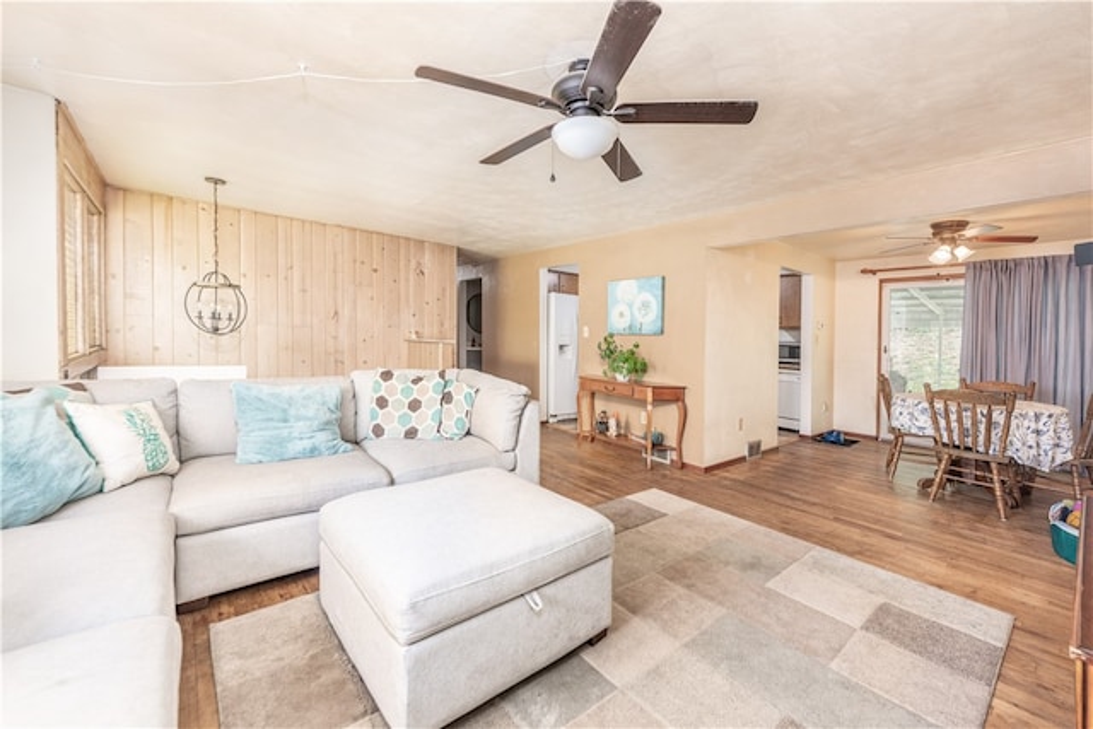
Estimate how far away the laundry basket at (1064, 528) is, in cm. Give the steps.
Opposite edges: (1069, 499), (1066, 562)
Actual size ≈ 34.0 cm
Size in the image = √((1069 - 1066)² + (562 - 499)²) = 63 px
Focal length ≈ 460 px
Depth = focal length · actual size / size in the image = 460 · 34.0 / 63 = 248.3 cm
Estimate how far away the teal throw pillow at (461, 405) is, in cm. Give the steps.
Opposite edges: (461, 381), (450, 439)
Actual size ≈ 38.1 cm
Size in the image = √((461 - 450)² + (439 - 381)²) = 59 px
Depth = focal length · actual size / size in the image = 460 · 38.1 / 59 = 297.1 cm
